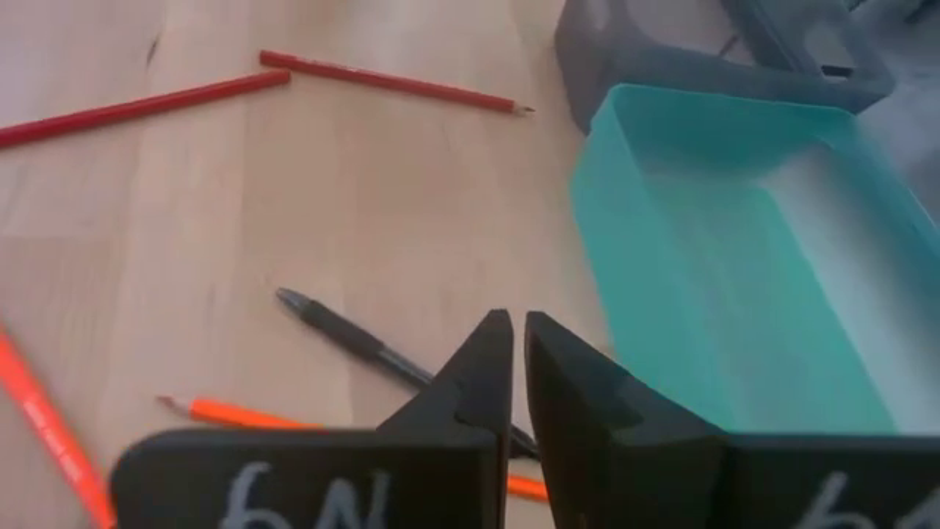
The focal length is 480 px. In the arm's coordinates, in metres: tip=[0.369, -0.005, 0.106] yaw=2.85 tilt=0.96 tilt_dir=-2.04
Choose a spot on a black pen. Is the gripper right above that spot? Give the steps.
Black pen: pixel (347, 335)
Going straight down, the gripper lands at: (428, 450)
Error right in the image ≈ -0.041 m
Error up in the image ≈ 0.046 m
Image right, in the arm's axes = (cos(yaw), sin(yaw)) = (cos(2.85), sin(2.85)) = (-0.958, 0.287)
Image up, in the arm's axes = (-sin(yaw), cos(yaw)) = (-0.287, -0.958)
Move = error right × image right + error up × image up = -0.041 × (-0.958, 0.287) + 0.046 × (-0.287, -0.958) = (0.026, -0.056) m
New position = tip + move = (0.369, -0.005) + (0.026, -0.056) = (0.395, -0.061) m
Distance to move = √(0.026² + (-0.056)²) = 0.062 m
Lined up (within 0.02 m)? 0.062 ≥ 0.02, so no
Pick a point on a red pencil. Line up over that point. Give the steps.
Red pencil: pixel (275, 59)
Going straight down, the gripper lands at: (428, 450)
Error right in the image ≈ -0.107 m
Error up in the image ≈ 0.214 m
Image right, in the arm's axes = (cos(yaw), sin(yaw)) = (cos(2.85), sin(2.85)) = (-0.958, 0.287)
Image up, in the arm's axes = (-sin(yaw), cos(yaw)) = (-0.287, -0.958)
Move = error right × image right + error up × image up = -0.107 × (-0.958, 0.287) + 0.214 × (-0.287, -0.958) = (0.041, -0.236) m
New position = tip + move = (0.369, -0.005) + (0.041, -0.236) = (0.410, -0.241) m
Distance to move = √(0.041² + (-0.236)²) = 0.240 m
Lined up before moving (within 0.02 m)? 0.240 ≥ 0.02, so no
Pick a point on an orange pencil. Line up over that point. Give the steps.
Orange pencil: pixel (40, 409)
Going straight down, the gripper lands at: (428, 450)
Error right in the image ≈ -0.147 m
Error up in the image ≈ 0.005 m
Image right, in the arm's axes = (cos(yaw), sin(yaw)) = (cos(2.85), sin(2.85)) = (-0.958, 0.287)
Image up, in the arm's axes = (-sin(yaw), cos(yaw)) = (-0.287, -0.958)
Move = error right × image right + error up × image up = -0.147 × (-0.958, 0.287) + 0.005 × (-0.287, -0.958) = (0.139, -0.047) m
New position = tip + move = (0.369, -0.005) + (0.139, -0.047) = (0.508, -0.052) m
Distance to move = √(0.139² + (-0.047)²) = 0.147 m
Lined up before moving (within 0.02 m)? 0.147 ≥ 0.02, so no
